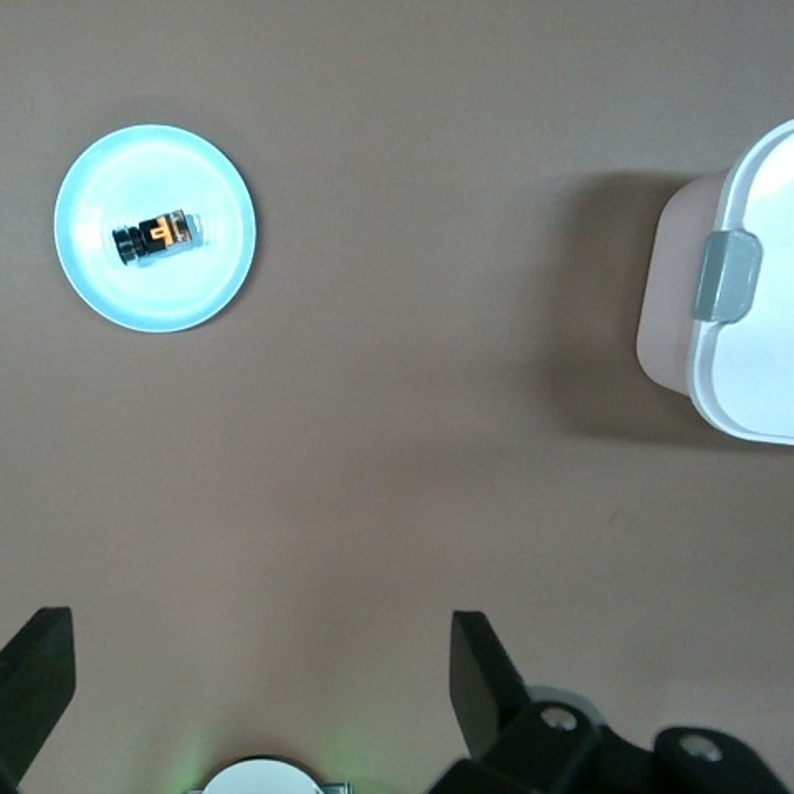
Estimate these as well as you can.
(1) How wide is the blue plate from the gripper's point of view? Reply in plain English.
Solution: roughly 0.184 metres
